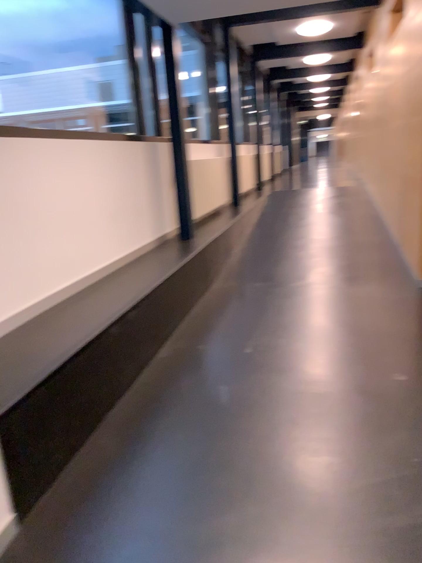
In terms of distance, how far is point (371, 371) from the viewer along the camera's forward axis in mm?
2895

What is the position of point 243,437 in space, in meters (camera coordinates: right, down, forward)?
(0.17, 0.80, 2.31)

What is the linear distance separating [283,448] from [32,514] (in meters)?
1.12

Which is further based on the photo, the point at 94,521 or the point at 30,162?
the point at 30,162

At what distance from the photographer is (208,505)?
187 centimetres

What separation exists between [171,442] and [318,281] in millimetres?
2860

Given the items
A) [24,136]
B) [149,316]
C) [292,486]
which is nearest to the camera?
[292,486]

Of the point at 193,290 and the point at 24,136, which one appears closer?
the point at 24,136

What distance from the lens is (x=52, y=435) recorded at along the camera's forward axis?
86.1 inches

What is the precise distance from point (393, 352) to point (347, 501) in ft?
5.03

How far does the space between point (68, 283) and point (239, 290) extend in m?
1.85

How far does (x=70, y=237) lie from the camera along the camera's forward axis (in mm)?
3447

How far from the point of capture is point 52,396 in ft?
7.18

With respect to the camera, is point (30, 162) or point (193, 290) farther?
point (193, 290)

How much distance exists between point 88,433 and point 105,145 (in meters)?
2.43

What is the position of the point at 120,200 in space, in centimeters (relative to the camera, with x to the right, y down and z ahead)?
(-82, -69, 429)

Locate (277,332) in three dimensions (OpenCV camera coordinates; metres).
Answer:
(0.52, 0.44, 3.62)

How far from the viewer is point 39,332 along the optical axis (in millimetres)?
2518

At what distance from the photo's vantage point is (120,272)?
3846mm

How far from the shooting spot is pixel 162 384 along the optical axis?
292cm

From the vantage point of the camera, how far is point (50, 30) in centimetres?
436

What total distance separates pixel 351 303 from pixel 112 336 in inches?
87.4

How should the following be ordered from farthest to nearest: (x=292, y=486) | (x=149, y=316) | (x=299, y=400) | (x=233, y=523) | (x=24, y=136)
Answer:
(x=149, y=316), (x=24, y=136), (x=299, y=400), (x=292, y=486), (x=233, y=523)
